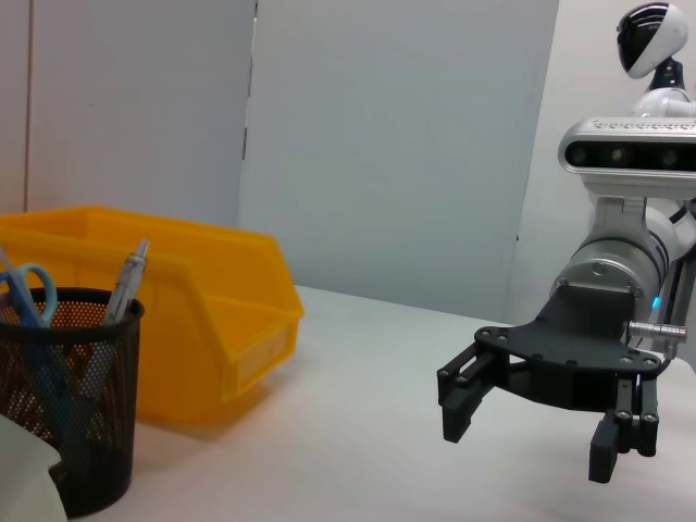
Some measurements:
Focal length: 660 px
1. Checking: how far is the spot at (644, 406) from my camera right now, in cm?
31.6
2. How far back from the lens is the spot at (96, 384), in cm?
34.0
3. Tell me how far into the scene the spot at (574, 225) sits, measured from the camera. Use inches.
94.7
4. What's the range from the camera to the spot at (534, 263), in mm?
2480
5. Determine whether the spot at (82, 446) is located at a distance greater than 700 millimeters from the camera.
no
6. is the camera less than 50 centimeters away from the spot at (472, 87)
no
